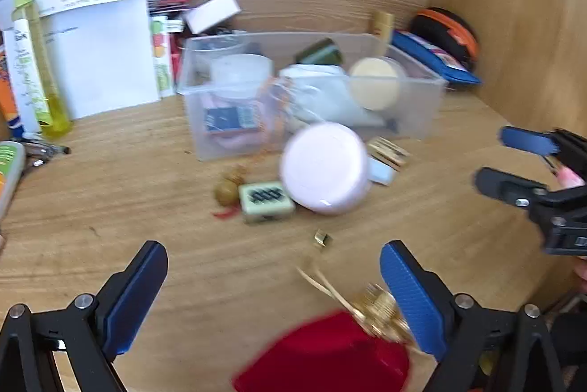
A grasp on the small tile requires a jaw opening of about 34 mm.
The z-distance from the camera to the small tile is 191 mm.
In camera coordinates, the white paper stand has a depth of 257 mm.
As for the pink round case and the red pouch, the farther away is the pink round case.
